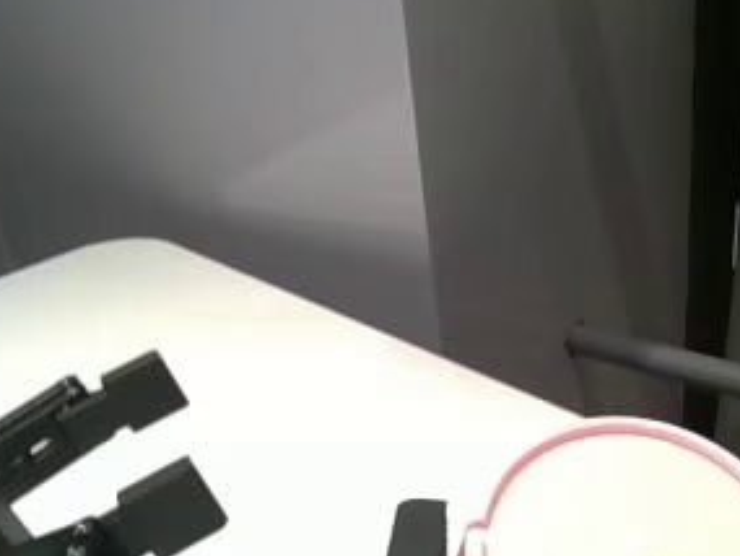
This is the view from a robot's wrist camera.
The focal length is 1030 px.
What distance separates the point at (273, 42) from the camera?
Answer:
The camera's distance to the point at (273, 42) comes out to 660 mm.
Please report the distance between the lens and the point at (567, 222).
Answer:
The point at (567, 222) has a depth from the camera of 767 mm.
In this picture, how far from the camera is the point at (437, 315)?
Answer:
The camera sees the point at (437, 315) at a depth of 658 mm.
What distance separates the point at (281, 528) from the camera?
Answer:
From the lens, the point at (281, 528) is about 453 mm away.
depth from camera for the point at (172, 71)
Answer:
The point at (172, 71) lies at roughly 742 mm from the camera.
